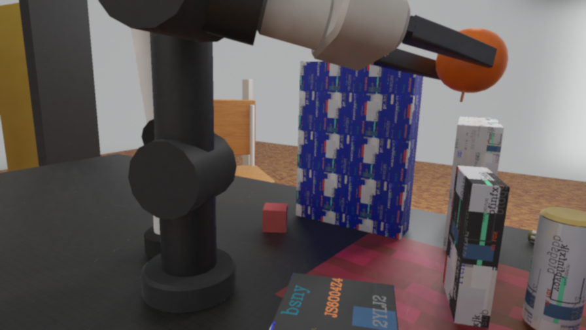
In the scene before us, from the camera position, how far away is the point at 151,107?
526 mm

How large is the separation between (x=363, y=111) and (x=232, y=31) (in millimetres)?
389

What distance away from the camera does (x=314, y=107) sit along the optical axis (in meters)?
0.70

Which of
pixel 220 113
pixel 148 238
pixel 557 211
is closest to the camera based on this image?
pixel 557 211

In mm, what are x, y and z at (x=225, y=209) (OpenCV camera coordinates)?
(-141, 92, 792)

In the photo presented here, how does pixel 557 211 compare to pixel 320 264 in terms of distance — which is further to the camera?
pixel 320 264

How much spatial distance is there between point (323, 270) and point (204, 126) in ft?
0.88

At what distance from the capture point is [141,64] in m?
0.51

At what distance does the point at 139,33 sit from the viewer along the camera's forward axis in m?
0.50

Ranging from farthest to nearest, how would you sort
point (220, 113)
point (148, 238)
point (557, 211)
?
point (220, 113), point (148, 238), point (557, 211)

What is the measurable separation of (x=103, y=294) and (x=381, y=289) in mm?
378

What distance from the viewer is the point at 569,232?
1.253 ft

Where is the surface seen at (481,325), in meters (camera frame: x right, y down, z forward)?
(0.210, 0.179, 0.424)

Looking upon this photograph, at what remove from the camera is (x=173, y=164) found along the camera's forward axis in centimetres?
40.2

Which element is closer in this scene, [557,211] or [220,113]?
[557,211]

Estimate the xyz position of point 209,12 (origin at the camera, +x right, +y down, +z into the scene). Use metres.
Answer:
(-0.063, -0.116, 0.289)

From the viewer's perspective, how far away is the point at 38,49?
55.70 inches

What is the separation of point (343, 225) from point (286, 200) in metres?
0.19

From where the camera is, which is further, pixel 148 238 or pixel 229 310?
pixel 148 238

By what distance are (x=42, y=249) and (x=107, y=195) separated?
0.936ft

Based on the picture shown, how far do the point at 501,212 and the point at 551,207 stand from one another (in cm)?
7.2

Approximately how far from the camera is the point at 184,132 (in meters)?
0.41

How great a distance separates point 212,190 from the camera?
438 millimetres
